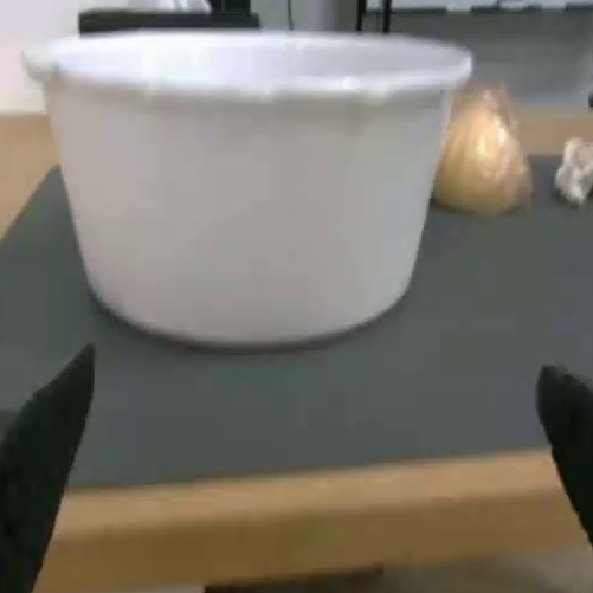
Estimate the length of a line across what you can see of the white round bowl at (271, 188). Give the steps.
Physical size ≈ 17.7 cm
Opposite edges: (64, 188), (431, 188)
Size in pixels = 431 - 64 = 367 px
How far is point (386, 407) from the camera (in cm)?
24.8
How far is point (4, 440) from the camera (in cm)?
9.4
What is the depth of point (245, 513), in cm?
21.4
